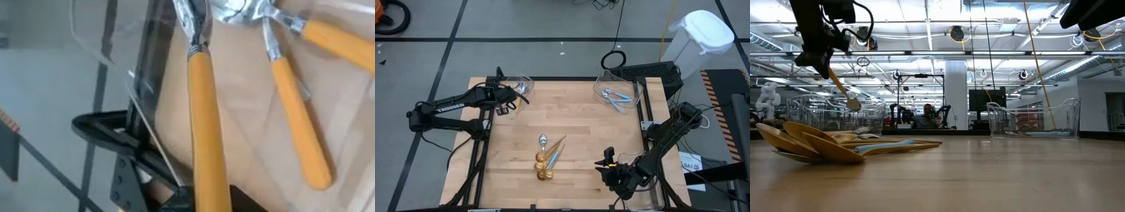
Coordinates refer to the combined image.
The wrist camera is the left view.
Input: Tell me how far into the scene the orange-handled spoon at pixel (197, 131) sits, measured from the camera.
Output: About 0.095 metres.
Input: How far away does the point at (117, 138) sit from the point where this was shot?
Output: About 0.362 metres.
Input: What's the distance to the point at (186, 166) from the camera position?
Output: About 0.341 metres.
Input: Figure out the depth difference between the point at (31, 115) and the closer point at (181, 140)
Output: About 2.041 metres.
Input: Determine the distance from the orange-handled spoon at pixel (197, 131) to the point at (117, 138).
Output: About 0.279 metres.
Input: Where along the depth axis is the point at (222, 19), counting from the camera?
Output: About 0.278 metres.
Input: I need to know: is the point at (332, 104) over 0.19 metres from the camera? (Y/N)
Output: Y.
Input: Depth to the point at (7, 46), please.
Output: About 2.501 metres.
